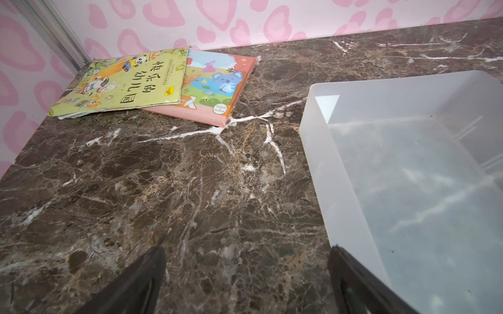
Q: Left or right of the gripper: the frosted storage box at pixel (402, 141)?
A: right
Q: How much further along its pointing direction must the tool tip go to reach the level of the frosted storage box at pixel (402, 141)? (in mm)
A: 121
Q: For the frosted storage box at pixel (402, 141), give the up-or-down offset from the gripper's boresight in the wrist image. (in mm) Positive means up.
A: +13
